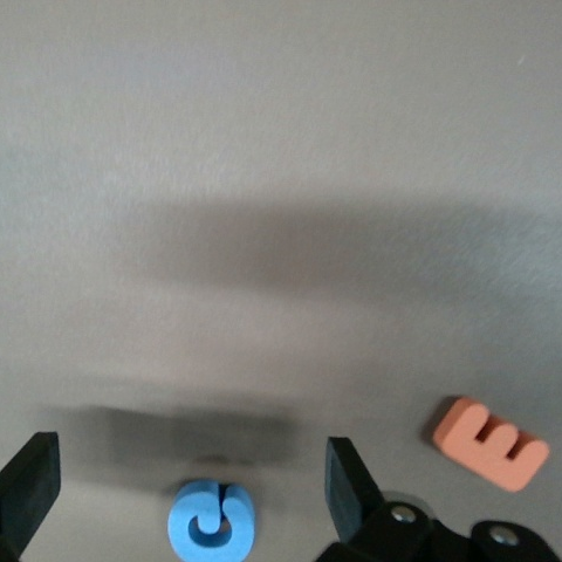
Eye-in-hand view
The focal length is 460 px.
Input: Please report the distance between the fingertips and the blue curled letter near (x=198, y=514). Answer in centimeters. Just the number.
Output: 2.2
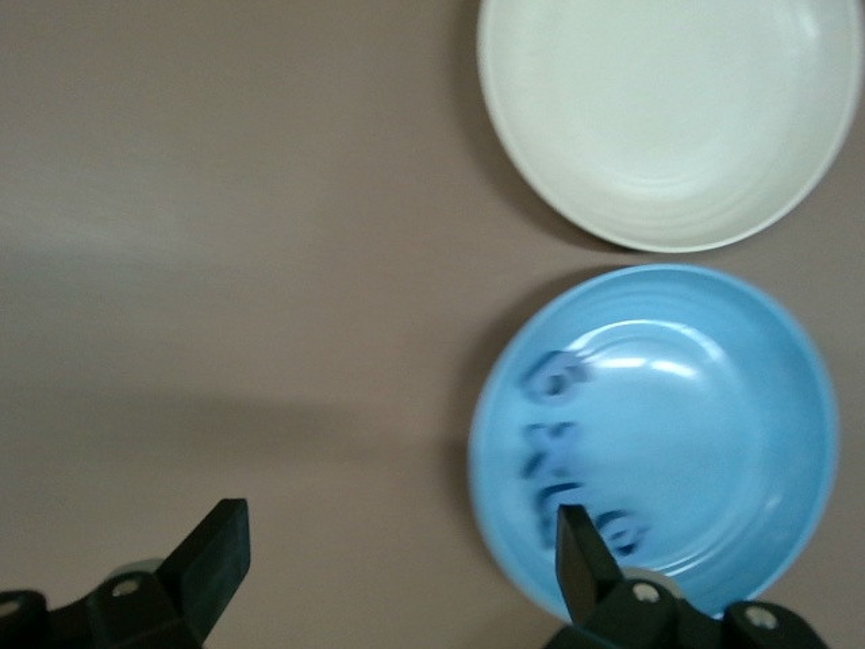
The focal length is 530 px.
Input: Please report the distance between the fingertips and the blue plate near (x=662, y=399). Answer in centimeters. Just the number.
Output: 19.1
